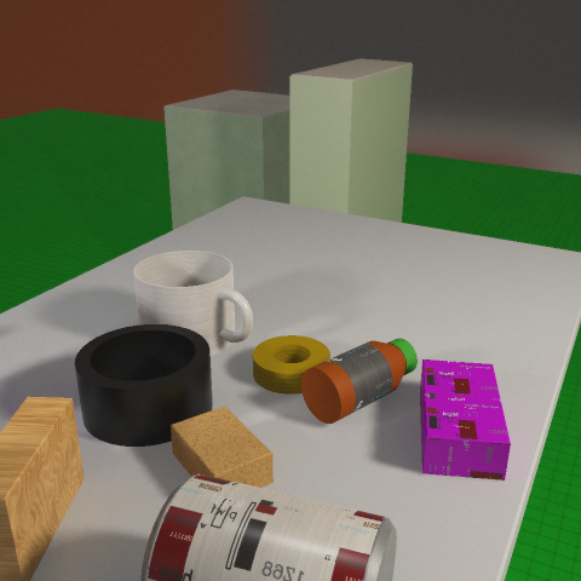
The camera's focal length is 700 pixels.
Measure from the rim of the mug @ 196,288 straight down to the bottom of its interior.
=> 65 mm.
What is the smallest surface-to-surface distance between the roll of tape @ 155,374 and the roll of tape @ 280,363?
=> 40 mm.
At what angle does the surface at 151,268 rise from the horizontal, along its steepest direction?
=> 90 degrees.
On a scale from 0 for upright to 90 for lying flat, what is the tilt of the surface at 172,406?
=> 0 degrees.
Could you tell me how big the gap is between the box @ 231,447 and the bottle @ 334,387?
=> 64 mm.
